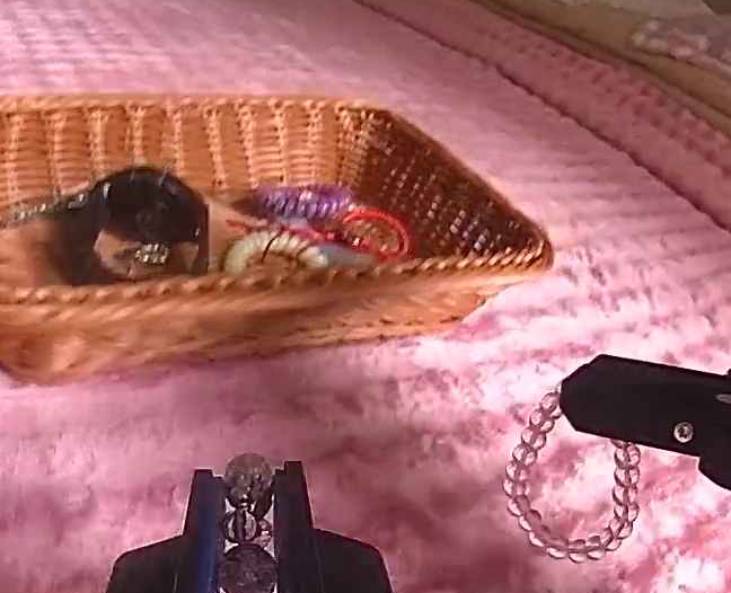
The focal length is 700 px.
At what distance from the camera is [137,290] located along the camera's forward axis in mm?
228

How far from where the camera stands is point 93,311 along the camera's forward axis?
0.21m

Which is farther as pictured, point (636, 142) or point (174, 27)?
point (636, 142)

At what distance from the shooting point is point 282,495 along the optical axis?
10.7 cm

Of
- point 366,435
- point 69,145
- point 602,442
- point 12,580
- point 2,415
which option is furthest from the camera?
point 69,145

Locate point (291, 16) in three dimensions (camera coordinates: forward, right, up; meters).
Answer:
(0.943, -0.096, 0.405)

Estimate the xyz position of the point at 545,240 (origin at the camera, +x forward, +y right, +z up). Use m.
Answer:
(0.352, 0.094, 0.029)

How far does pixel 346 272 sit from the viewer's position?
10.84 inches

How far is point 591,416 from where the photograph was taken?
0.18 m

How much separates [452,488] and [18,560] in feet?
0.55

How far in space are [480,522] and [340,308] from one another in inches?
4.24

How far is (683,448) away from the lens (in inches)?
6.11

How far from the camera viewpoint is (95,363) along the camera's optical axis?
10.12 inches

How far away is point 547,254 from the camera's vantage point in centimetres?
34.5

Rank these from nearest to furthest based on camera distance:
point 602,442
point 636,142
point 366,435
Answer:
point 366,435, point 602,442, point 636,142

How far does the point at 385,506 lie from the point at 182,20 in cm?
70.1

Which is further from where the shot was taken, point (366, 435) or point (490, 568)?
point (366, 435)

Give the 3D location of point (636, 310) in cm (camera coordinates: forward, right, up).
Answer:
(46.2, 19.1, -0.9)

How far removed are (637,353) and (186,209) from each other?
0.28 meters

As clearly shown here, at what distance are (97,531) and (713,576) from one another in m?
0.26

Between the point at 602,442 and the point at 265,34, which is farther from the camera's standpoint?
the point at 265,34

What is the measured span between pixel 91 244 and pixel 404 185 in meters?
0.21

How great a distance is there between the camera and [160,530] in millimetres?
218
